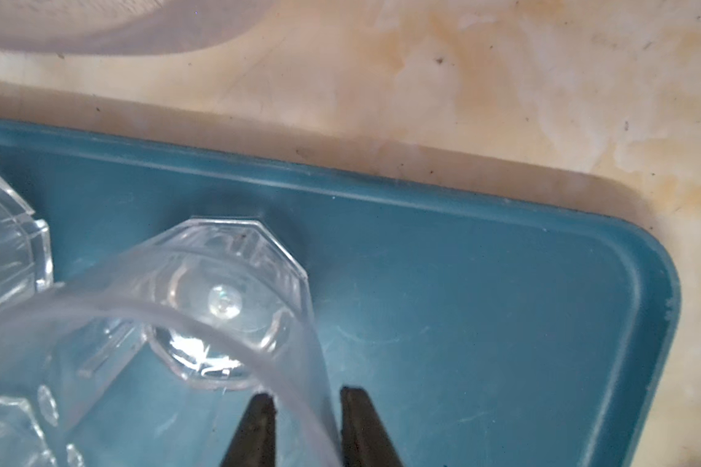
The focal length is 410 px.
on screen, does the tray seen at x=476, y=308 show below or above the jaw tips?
above

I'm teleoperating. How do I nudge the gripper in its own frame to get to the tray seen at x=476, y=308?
right: 6.7 centimetres, down: 2.3 centimetres and forward: 6.5 centimetres

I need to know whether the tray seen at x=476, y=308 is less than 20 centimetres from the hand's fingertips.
yep

